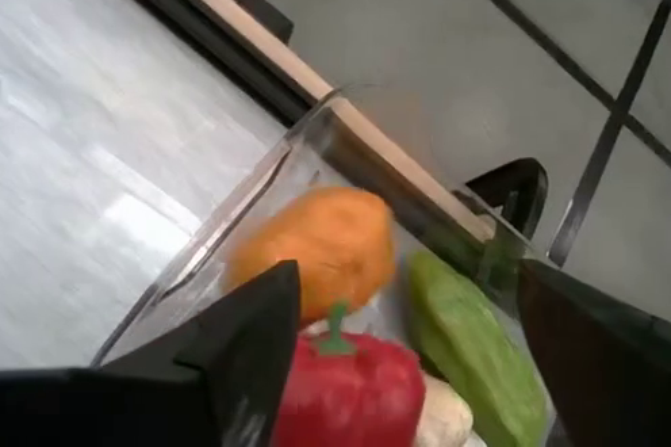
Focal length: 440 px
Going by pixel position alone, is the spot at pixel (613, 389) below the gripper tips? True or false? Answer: true
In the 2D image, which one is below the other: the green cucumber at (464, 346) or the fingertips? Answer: the green cucumber at (464, 346)
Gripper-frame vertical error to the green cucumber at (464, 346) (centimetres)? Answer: down: 9.6cm
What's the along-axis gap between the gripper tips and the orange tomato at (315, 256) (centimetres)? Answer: around 8.3cm
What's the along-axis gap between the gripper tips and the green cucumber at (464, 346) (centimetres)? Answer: around 9.8cm
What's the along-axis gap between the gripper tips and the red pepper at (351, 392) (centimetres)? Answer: around 3.5cm
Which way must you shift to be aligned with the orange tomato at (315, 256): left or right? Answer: left
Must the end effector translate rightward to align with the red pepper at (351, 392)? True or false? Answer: false
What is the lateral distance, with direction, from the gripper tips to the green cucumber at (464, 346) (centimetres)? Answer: right: 4.2cm
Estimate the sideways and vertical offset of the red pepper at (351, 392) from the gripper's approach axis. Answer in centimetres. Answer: left: 1.6cm / down: 6.8cm
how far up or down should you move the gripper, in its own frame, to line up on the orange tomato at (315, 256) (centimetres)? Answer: down: 3.6cm
